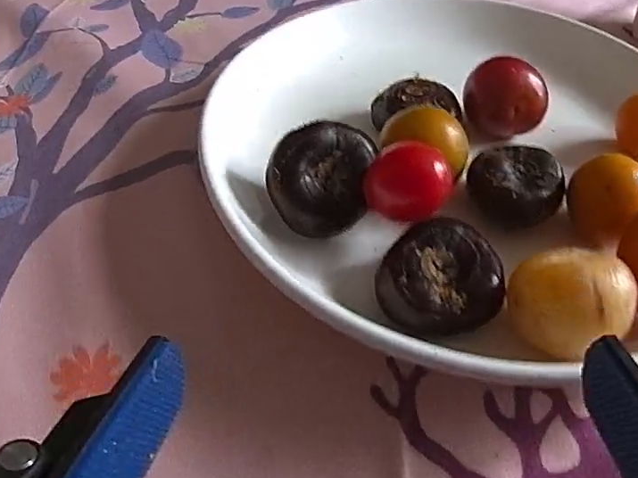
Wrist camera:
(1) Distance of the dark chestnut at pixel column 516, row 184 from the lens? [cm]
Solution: 20.6
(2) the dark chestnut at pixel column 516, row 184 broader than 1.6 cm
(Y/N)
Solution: Y
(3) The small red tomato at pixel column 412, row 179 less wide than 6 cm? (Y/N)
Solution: Y
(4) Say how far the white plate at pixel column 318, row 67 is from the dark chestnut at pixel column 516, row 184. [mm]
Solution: 132
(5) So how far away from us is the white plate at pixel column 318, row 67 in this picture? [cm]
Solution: 28.4
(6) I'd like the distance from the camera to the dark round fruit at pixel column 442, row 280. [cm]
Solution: 17.3
